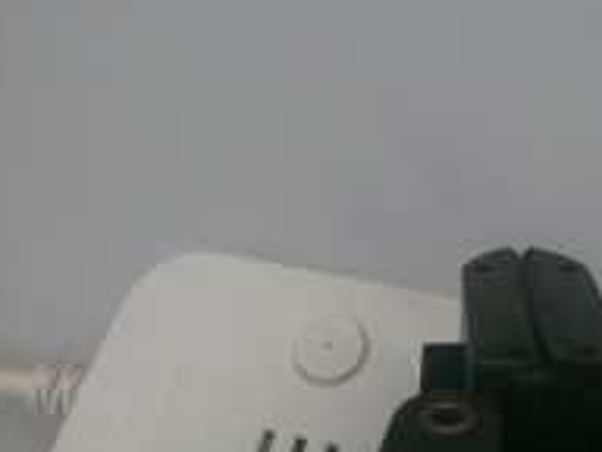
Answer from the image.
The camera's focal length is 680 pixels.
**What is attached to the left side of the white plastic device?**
A white cable comes out of the left side of the device.

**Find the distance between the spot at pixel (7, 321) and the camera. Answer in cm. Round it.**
19 cm.

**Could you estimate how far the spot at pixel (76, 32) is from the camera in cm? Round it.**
24 cm.

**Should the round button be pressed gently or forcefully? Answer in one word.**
Gently

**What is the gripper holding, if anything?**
The gripper does not appear to be holding anything.

